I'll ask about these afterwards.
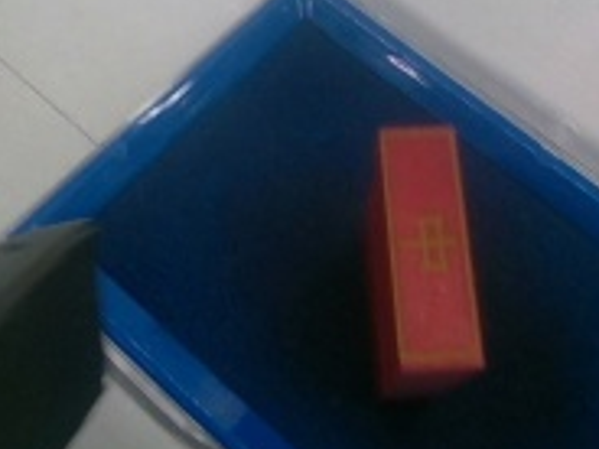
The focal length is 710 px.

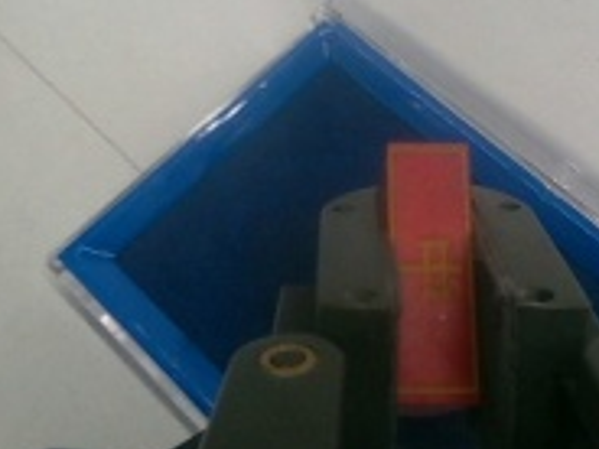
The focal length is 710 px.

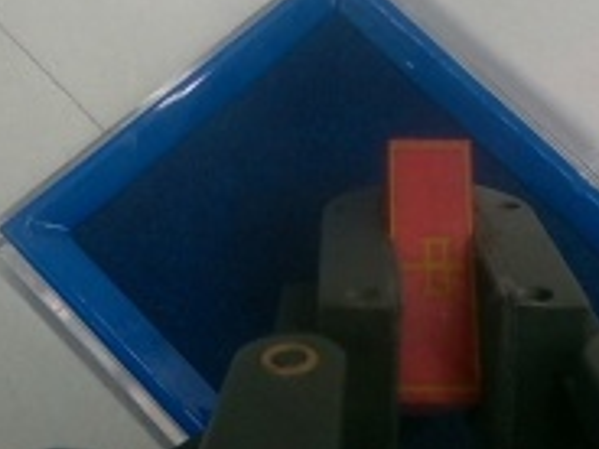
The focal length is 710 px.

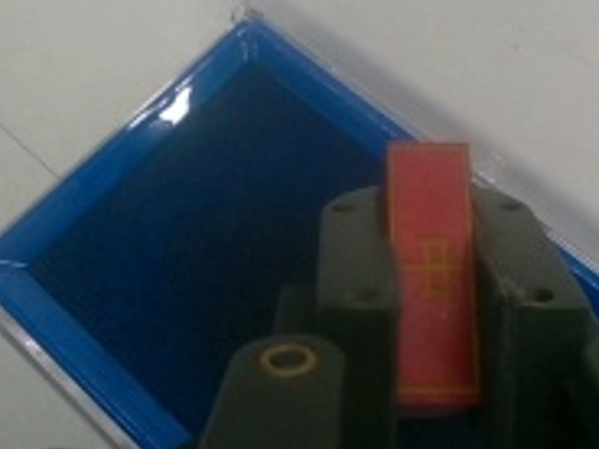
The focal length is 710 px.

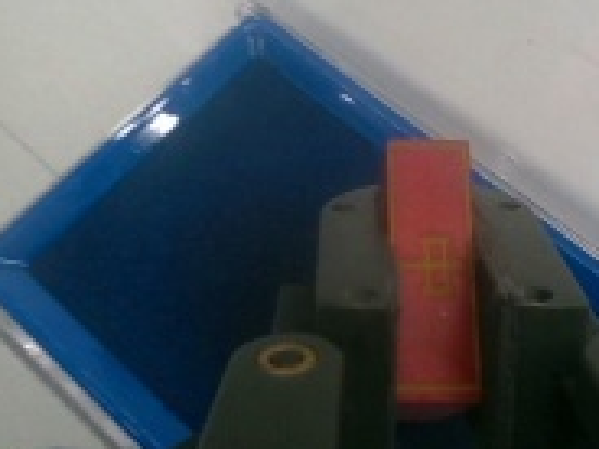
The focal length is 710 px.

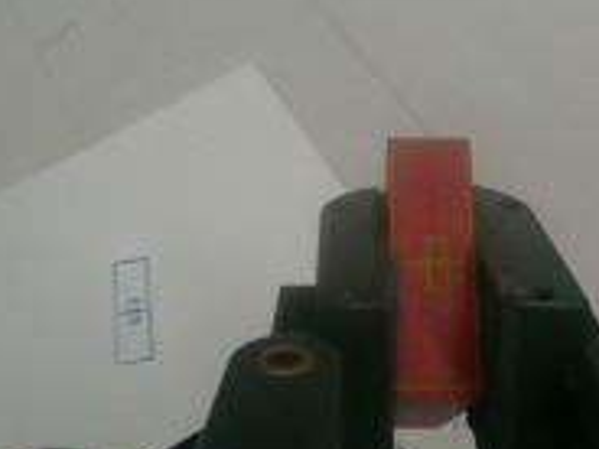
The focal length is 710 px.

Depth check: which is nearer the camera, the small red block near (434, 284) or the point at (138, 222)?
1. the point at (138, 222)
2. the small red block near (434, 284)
2
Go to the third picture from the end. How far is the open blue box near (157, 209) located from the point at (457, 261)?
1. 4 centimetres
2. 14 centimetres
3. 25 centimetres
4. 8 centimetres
4
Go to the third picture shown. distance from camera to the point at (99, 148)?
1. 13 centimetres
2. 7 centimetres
1
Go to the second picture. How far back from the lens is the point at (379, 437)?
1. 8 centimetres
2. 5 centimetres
1
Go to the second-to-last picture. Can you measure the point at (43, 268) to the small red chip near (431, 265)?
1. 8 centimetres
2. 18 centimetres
1
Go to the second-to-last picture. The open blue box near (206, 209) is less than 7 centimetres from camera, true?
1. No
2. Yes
1
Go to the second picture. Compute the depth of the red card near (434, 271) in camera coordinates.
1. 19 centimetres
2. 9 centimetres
2
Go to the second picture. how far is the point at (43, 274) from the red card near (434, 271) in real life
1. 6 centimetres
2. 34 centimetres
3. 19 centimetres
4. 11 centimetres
4
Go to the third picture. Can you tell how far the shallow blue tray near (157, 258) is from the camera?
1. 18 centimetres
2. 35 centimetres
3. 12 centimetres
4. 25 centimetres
3
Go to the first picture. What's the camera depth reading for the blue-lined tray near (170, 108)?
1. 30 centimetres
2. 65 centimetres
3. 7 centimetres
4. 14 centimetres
4
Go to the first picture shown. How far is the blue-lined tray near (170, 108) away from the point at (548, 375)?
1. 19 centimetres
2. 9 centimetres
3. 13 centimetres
2
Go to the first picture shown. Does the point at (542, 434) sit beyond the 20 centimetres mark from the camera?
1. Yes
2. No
2
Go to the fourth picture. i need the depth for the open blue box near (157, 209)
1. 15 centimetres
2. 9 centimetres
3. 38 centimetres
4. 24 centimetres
1
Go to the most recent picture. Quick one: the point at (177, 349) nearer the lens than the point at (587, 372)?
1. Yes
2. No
2
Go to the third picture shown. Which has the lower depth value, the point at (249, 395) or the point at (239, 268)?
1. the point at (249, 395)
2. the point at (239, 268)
1
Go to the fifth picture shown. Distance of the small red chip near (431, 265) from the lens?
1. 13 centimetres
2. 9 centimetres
2
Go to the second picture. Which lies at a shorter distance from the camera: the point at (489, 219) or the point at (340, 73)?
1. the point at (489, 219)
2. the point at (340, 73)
1
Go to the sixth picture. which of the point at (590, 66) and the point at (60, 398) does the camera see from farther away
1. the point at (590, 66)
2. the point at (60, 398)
1
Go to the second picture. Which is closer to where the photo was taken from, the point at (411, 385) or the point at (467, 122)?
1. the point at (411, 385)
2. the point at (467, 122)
1
